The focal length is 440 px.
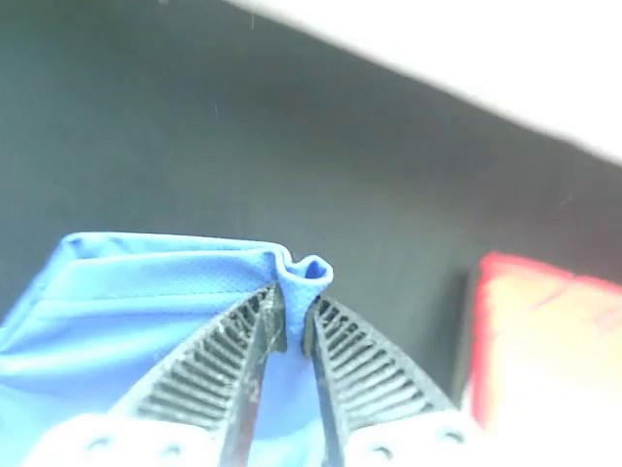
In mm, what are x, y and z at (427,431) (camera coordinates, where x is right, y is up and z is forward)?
(20, -34, 78)

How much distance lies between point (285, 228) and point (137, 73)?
15.9 centimetres

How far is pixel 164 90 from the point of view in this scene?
1.055ft

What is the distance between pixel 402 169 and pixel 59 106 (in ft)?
0.819

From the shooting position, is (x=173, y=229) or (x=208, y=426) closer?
(x=208, y=426)

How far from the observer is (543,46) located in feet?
1.096

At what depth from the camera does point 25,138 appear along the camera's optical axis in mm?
305

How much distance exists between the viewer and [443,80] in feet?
1.161

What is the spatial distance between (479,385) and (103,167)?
0.276 meters

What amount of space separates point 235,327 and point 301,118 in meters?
0.241

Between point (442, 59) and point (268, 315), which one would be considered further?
point (442, 59)

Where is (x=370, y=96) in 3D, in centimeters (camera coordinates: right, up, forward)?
(4.5, 10.4, 33.7)

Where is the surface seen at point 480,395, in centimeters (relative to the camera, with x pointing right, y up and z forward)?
(9.5, -9.0, 25.2)

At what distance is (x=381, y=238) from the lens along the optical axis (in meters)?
0.310

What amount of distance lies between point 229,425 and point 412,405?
0.116 feet

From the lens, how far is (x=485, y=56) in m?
0.351

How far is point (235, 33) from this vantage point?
0.340 metres

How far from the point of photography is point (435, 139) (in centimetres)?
33.4

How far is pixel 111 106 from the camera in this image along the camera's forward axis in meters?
0.315

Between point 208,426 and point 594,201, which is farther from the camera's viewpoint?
point 594,201

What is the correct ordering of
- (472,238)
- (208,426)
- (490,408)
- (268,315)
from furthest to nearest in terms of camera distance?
(472,238) → (490,408) → (268,315) → (208,426)

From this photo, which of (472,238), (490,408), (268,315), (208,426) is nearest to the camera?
(208,426)
